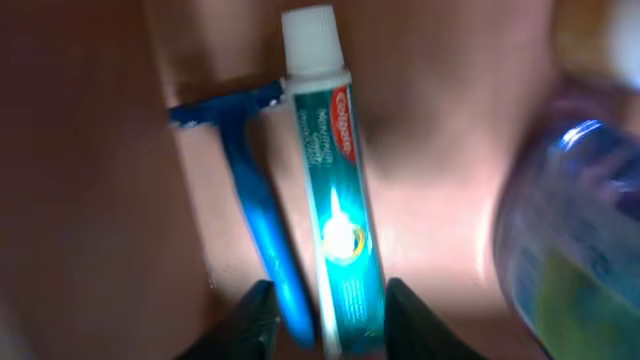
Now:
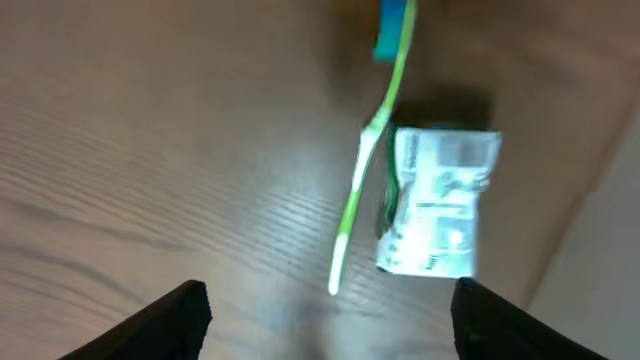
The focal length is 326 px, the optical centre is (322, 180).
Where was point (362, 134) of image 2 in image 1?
out of view
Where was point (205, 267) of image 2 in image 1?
out of view
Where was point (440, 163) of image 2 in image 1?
out of view
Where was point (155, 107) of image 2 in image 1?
out of view
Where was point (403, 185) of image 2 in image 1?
out of view
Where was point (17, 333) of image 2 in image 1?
out of view
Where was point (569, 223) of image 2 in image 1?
[193, 216]
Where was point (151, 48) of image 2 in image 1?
out of view
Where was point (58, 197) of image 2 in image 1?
out of view
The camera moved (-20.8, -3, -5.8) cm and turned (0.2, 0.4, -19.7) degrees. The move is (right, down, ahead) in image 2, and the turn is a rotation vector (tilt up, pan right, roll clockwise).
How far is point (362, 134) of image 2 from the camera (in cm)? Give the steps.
Same point in image 1: out of view, so can't triangulate
Depth by eye ≈ 19.3 cm
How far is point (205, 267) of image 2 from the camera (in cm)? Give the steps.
Same point in image 1: out of view, so can't triangulate
Depth by eye ≈ 23.8 cm
